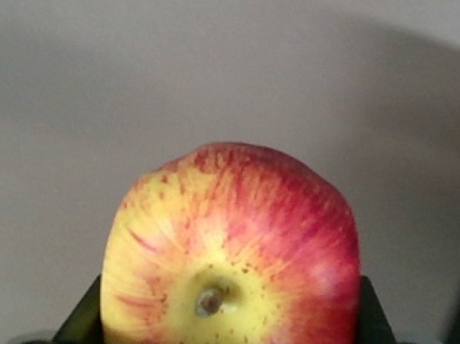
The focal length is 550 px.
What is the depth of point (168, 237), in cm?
12.6
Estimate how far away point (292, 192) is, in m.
0.133
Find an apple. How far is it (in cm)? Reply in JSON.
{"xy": [230, 282], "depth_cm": 12.6}
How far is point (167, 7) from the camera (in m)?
0.422
